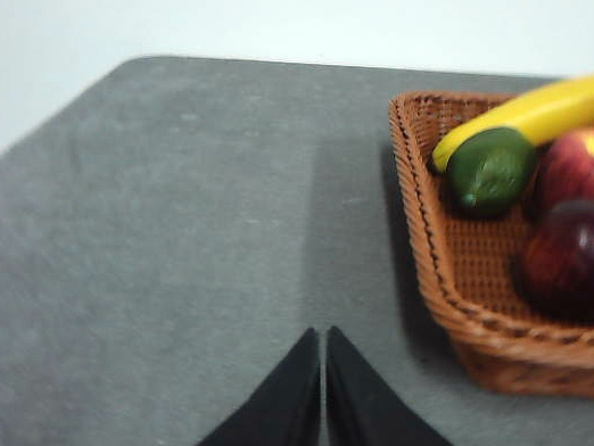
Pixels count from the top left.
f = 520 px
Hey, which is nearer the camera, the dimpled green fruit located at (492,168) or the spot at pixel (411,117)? The dimpled green fruit located at (492,168).
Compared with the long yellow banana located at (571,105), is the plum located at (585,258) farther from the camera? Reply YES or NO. NO.
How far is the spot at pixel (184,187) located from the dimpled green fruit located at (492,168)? 23cm.
